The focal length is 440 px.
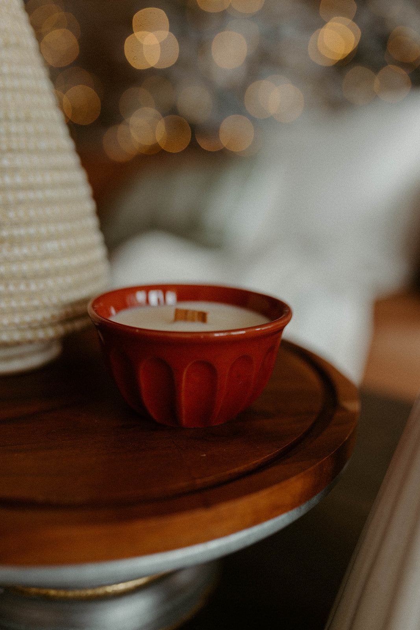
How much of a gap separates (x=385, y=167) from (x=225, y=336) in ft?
3.13

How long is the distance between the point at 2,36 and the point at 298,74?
1420 mm

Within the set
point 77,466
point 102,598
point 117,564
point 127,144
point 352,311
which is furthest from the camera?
point 127,144

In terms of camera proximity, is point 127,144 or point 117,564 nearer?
point 117,564

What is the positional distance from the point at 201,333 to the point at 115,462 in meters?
0.09

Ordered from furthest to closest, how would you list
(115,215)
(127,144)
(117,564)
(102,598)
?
(127,144)
(115,215)
(102,598)
(117,564)

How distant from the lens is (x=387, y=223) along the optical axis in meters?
1.06

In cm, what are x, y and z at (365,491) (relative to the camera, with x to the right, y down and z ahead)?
(19, 21, 54)

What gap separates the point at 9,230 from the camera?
0.33 meters

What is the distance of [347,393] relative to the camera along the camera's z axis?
359 millimetres

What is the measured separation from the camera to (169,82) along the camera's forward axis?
1745mm

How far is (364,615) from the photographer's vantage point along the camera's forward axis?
24cm

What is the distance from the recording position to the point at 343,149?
1109 millimetres

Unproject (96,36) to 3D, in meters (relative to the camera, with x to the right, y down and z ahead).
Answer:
(-0.45, -1.11, 1.77)

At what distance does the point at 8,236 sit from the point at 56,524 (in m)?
0.22

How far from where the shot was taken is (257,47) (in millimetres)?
1569

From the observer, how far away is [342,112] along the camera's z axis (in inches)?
58.4

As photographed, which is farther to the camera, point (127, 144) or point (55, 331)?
point (127, 144)

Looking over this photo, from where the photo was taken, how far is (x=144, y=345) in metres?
0.27

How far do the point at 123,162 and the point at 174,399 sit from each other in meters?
1.43

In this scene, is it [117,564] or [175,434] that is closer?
[117,564]

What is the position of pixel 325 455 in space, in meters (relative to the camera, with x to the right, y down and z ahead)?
(0.07, 0.08, 0.27)

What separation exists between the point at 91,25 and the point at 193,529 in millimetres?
2038
